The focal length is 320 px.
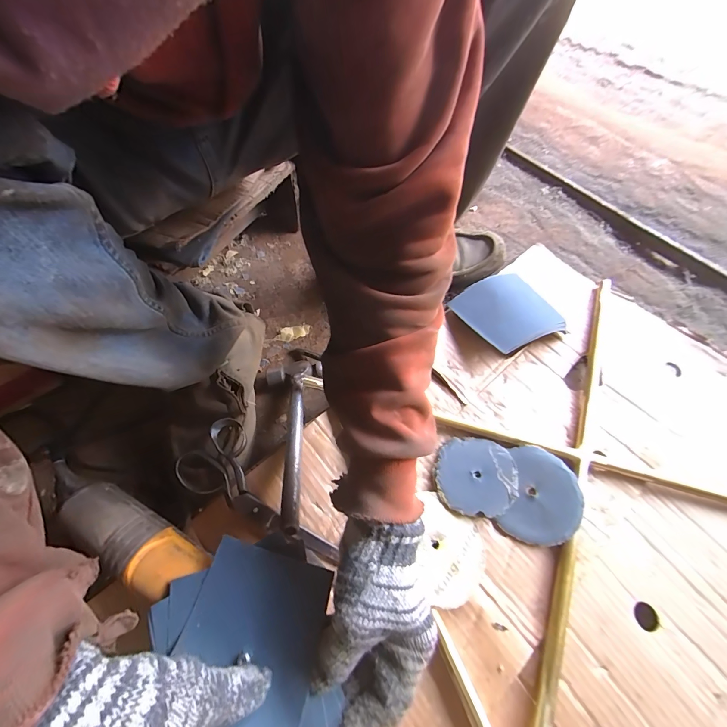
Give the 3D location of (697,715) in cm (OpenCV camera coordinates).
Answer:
(30.7, 32.4, 29.8)

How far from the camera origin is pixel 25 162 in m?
0.147

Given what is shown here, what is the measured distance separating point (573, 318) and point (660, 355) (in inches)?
4.73

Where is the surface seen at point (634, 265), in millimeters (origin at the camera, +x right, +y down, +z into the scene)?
(502, -182, 600)

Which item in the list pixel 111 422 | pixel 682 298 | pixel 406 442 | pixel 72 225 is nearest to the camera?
pixel 72 225

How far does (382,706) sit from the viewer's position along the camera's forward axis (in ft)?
0.741

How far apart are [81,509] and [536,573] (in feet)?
1.567

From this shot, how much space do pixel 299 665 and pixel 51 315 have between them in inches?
11.58

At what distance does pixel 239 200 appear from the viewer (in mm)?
477

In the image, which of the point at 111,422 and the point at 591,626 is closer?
the point at 591,626

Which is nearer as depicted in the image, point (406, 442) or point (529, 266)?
point (406, 442)

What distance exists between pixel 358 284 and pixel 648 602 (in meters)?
0.448

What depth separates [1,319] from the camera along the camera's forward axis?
15.9 centimetres

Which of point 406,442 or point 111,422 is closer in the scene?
point 406,442

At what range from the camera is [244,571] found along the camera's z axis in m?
0.295

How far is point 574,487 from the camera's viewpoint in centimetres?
37.1

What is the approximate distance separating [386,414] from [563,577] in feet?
0.924

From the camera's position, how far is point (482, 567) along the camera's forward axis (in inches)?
13.73

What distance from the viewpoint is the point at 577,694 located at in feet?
1.005

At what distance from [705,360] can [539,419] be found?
252 millimetres

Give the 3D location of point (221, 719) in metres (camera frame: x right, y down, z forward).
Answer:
(-0.092, 0.230, 0.209)

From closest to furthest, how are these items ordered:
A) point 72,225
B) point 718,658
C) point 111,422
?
point 72,225 < point 718,658 < point 111,422

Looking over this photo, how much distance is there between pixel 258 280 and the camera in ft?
1.983
